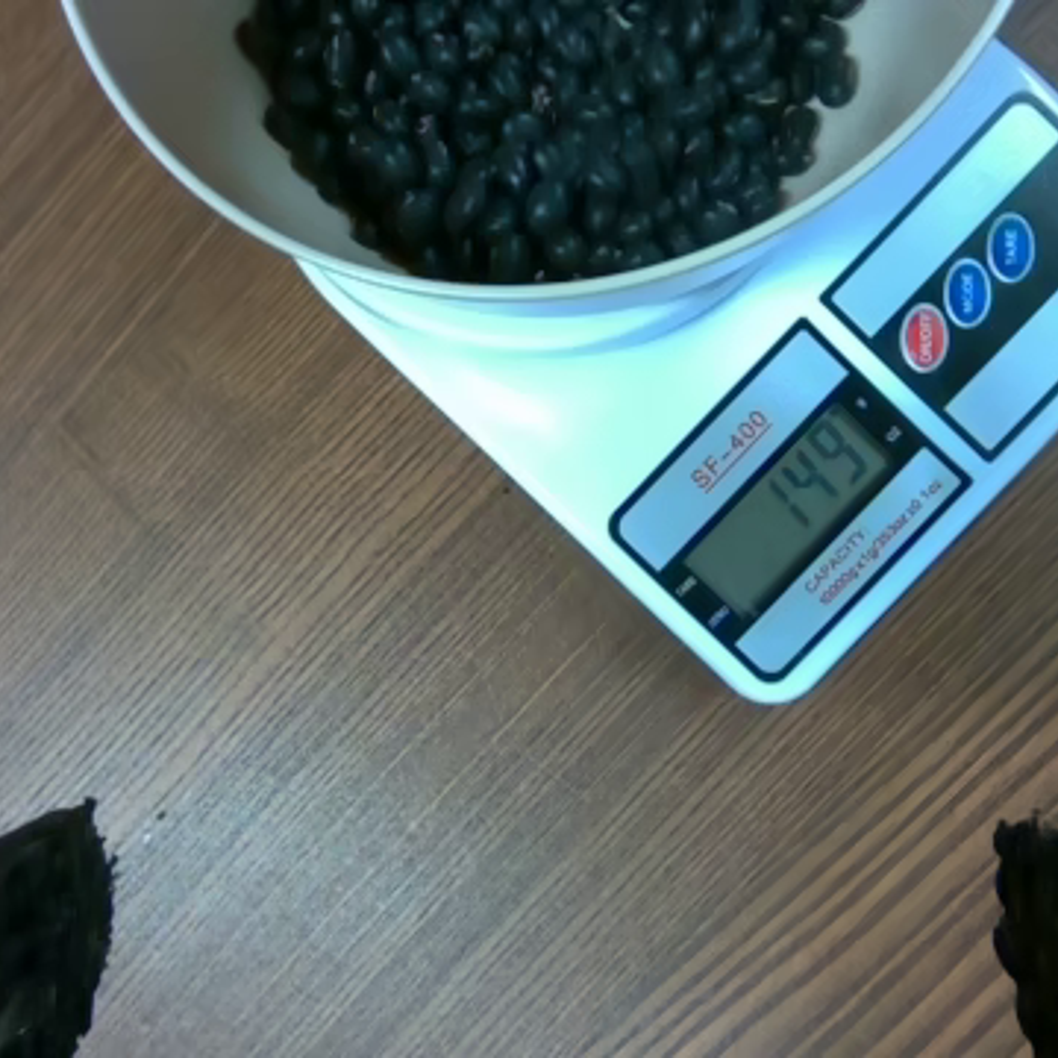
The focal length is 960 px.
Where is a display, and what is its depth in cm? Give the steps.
Location: (830, 468)
Endpoints: (715, 589), (866, 433)
Apparent span = √((866 − 715)² + (589 − 433)²) = 217 px
Real span ≈ 5.1 cm
Depth = focal length × real span / apparent span = 960 × 5.1 / 217 = 22.6 cm
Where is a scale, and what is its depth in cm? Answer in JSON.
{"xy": [765, 454], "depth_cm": 22.3}
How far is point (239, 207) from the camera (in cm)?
15.6
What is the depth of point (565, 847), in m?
0.244
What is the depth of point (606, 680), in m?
0.245
